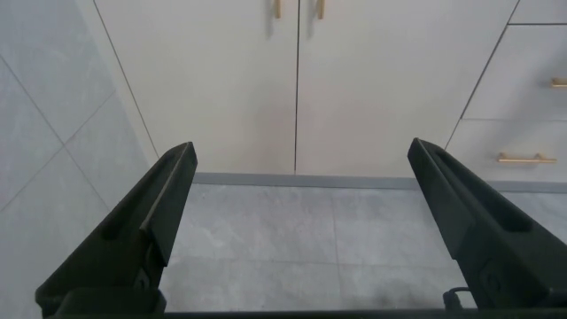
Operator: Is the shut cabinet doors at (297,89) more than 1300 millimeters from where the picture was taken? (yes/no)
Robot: no
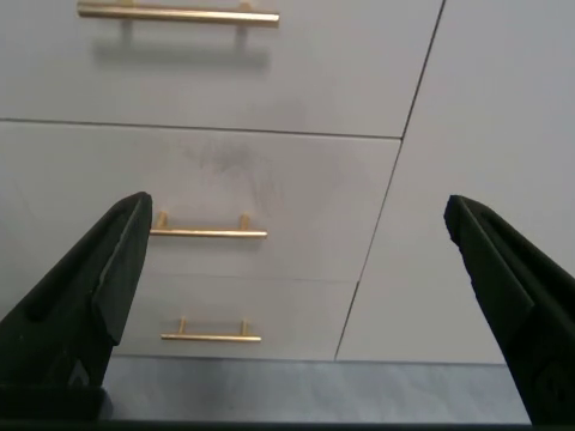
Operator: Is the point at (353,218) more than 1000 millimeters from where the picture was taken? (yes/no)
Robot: no
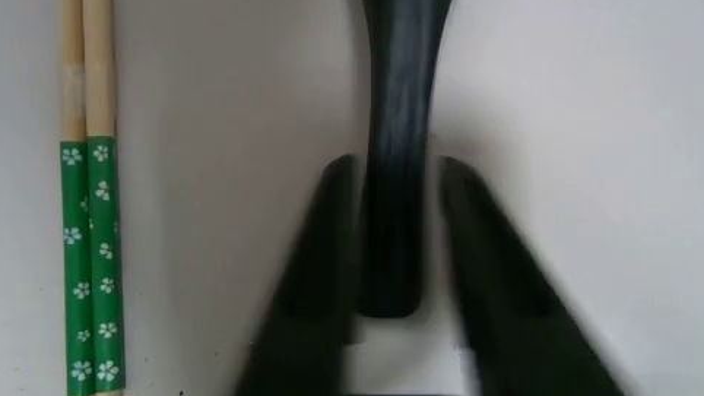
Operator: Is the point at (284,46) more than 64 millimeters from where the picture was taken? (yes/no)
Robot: yes
